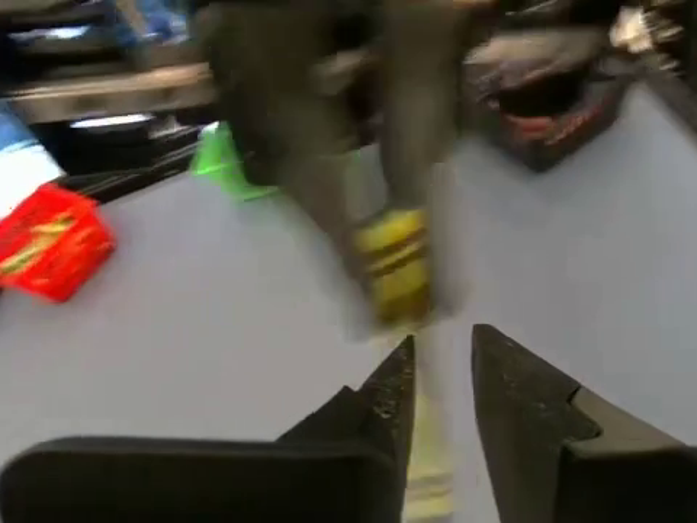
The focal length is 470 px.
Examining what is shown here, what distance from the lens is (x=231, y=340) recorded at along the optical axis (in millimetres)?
391

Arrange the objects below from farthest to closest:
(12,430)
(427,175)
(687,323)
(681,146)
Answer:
(12,430) > (681,146) > (687,323) > (427,175)

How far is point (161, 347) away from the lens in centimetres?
42.0

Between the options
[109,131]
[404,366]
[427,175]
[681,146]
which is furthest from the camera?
[681,146]

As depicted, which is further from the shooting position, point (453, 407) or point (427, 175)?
point (453, 407)

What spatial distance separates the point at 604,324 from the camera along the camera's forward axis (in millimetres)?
272

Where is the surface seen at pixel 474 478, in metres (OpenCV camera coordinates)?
(0.069, 0.120, 0.252)

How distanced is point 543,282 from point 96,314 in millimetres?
424

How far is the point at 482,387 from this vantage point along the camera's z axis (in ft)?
0.286

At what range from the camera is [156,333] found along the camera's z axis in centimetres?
43.4

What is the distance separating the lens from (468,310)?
1.042 feet

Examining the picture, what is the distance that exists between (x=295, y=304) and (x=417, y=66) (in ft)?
0.955

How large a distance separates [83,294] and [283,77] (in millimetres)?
493

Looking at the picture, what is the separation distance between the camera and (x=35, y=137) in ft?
0.457

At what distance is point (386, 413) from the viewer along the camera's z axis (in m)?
0.066

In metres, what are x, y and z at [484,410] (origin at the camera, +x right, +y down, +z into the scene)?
(0.026, 0.028, 0.087)

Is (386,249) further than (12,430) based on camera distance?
No

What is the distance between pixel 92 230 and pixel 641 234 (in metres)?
0.524

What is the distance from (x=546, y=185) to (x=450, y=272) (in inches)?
4.13

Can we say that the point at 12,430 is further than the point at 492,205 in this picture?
Yes

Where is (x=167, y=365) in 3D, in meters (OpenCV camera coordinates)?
(-0.150, 0.087, 0.403)

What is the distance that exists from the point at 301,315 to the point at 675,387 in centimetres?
25.6

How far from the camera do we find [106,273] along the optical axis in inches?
20.77
